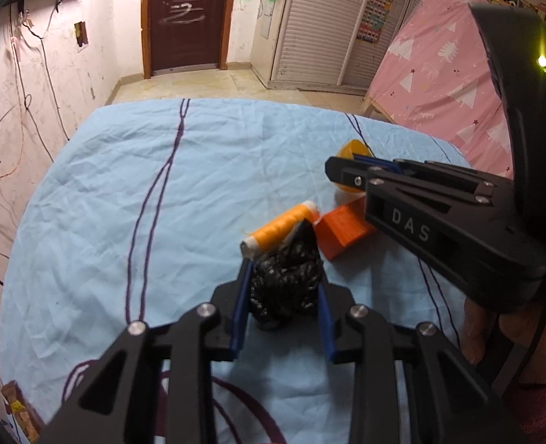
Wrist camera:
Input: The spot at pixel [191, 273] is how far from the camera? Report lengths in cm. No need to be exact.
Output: 13 cm
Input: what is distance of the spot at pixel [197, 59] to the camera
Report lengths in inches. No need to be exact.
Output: 75 in
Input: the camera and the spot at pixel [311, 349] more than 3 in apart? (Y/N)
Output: Y
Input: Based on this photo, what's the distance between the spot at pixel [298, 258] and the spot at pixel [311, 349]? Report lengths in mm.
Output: 56 mm
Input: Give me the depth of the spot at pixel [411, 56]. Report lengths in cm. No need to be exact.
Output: 112 cm
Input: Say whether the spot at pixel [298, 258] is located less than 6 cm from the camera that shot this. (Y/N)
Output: N
